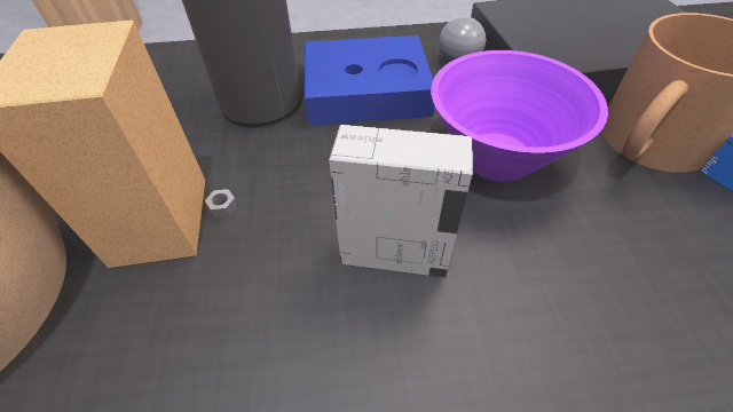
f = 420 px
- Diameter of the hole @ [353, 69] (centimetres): 1.4 centimeters
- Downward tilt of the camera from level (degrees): 50 deg
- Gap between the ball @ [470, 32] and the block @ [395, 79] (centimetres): 1.8 centimeters
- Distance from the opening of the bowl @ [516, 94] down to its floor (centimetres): 4.9 centimeters
